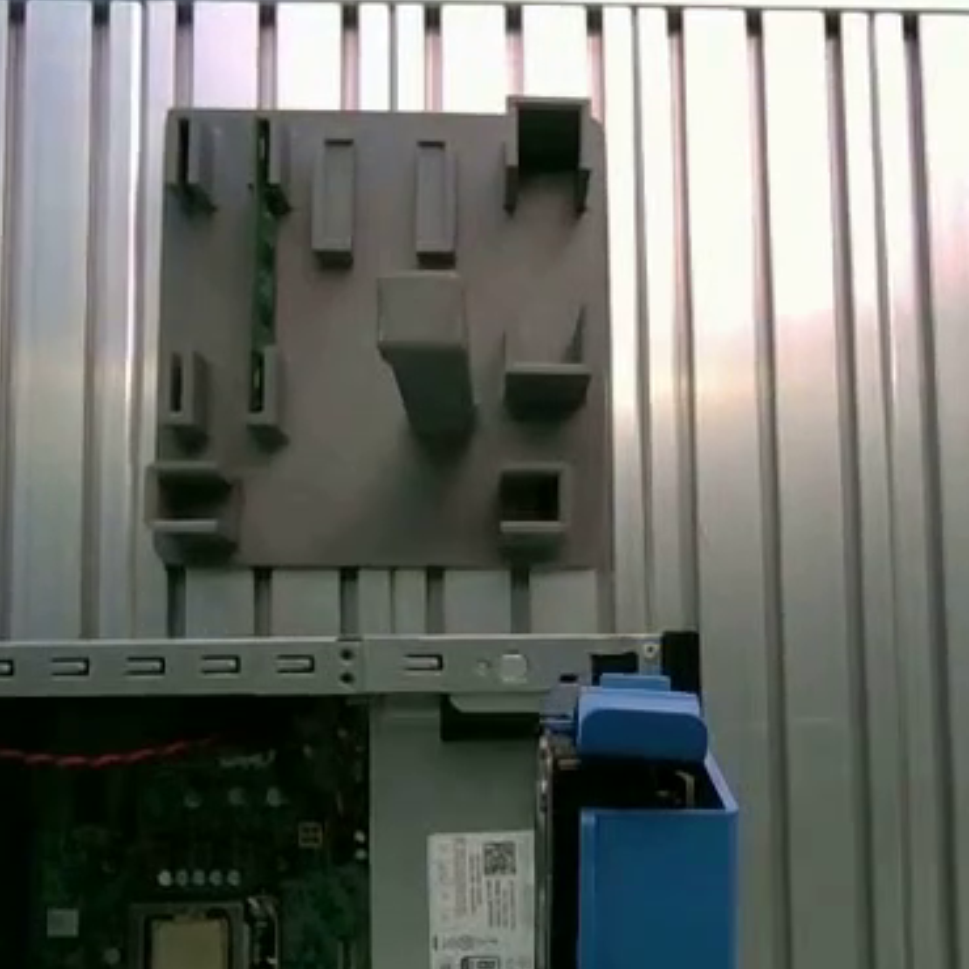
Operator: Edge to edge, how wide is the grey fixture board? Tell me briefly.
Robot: About 20.6 cm.
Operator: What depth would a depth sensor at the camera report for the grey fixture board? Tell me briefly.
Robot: About 34.4 cm.
